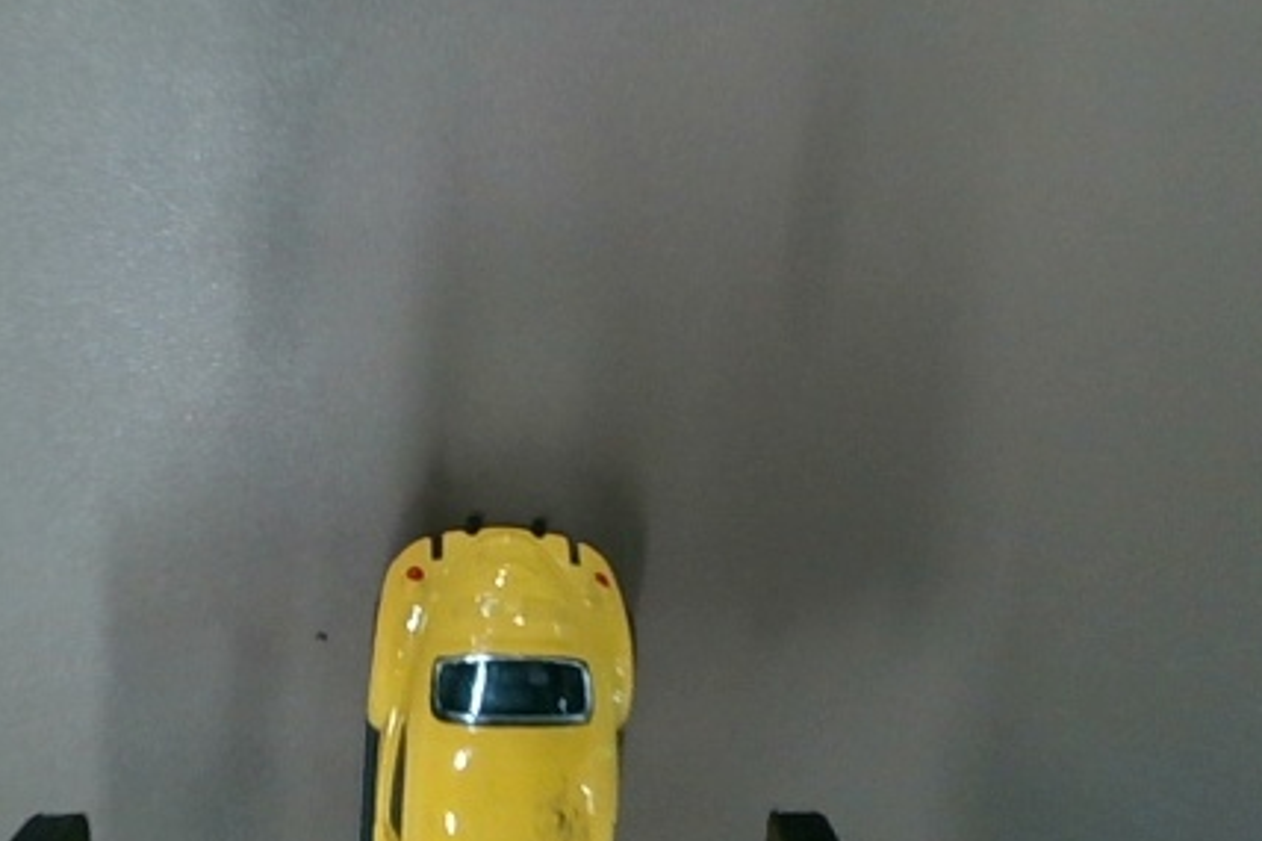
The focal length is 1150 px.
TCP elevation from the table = 5 cm
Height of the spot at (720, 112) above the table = 0 cm
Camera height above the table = 20 cm
